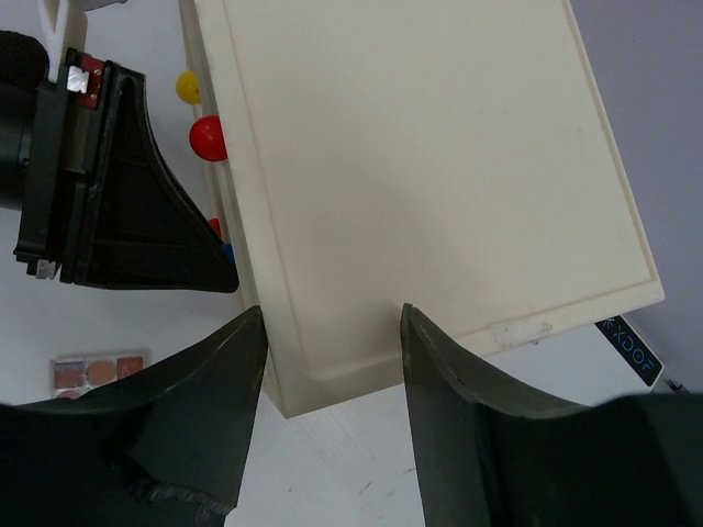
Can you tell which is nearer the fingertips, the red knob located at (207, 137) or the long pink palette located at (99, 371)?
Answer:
The red knob.
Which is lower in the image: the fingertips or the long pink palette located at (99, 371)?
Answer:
The long pink palette located at (99, 371).
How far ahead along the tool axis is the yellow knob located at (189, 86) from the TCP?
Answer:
16.6 cm.
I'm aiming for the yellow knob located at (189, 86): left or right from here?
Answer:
Left.
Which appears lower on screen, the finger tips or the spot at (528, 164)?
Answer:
The finger tips.
